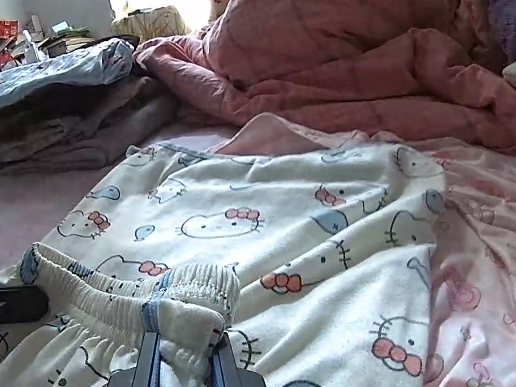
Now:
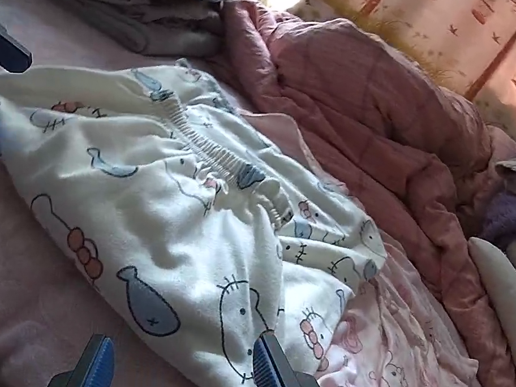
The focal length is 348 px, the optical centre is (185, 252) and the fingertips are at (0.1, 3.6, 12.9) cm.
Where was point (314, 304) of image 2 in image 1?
[382, 309]
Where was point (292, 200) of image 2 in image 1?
[306, 199]
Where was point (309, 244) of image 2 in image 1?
[346, 234]
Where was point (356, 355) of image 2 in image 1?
[478, 308]
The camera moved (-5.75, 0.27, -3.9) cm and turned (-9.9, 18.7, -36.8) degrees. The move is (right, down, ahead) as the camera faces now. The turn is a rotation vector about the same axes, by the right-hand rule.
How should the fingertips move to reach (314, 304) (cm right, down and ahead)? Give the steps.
In image 1: (382, 309)
Lens distortion: significant, but it mostly cancels in the depth
Corrected for the turn = (382, 309) rotated by (9.9, -18.7, 36.8) degrees = (210, 309)
Shift in x = 210 - 314 = -104 px
Pixels from centre = 210 - 185 = 25 px
Depth = (focal length · move right - pixels from centre · move ahead) / shift = (348 · (-5.75) - 25 · (-3.9)) / (-104) = (-2001 - (-97.5)) / (-104) = -1903.5 / (-104) = 18.3 cm
Right of the camera ≈ 7.2 cm
Down from the camera ≈ 2.9 cm
Offset = (right, down, depth) - fingertips = (7.2, 2.9, 18.3) - (0.1, 3.6, 12.9) = (7.1, -0.7, 5.4) cm
Between the fingers? no
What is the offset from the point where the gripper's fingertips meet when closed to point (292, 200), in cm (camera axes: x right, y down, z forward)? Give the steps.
In image 1: (306, 199)
Lens distortion: small
Corrected for the turn = (306, 199) rotated by (9.9, -18.7, 36.8) degrees = (222, 191)
Shift in x = 222 - 292 = -70 px
Pixels from centre = 222 - 185 = 37 px
Depth = (focal length · move right - pixels from centre · move ahead) / shift = (348 · (-5.75) - 37 · (-3.9)) / (-70) = (-2001 - (-144.3)) / (-70) = -1856.7 / (-70) = 26.5 cm
Right of the camera ≈ 8.5 cm
Down from the camera ≈ -4.2 cm
Offset = (right, down, depth) - fingertips = (8.5, -4.2, 26.5) - (0.1, 3.6, 12.9) = (8.4, -7.8, 13.6) cm
Between the fingers? no
